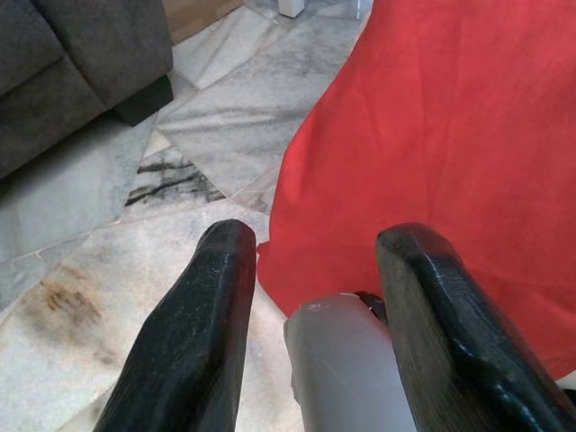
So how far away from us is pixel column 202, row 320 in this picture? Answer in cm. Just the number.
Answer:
5.9
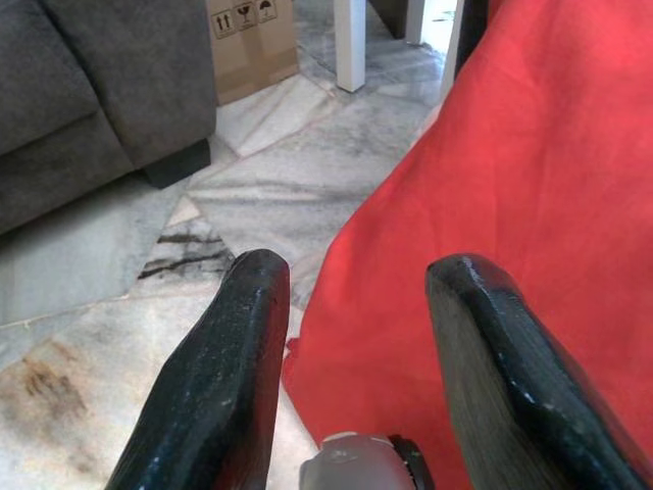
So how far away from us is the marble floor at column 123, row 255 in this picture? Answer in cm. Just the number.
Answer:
74.9
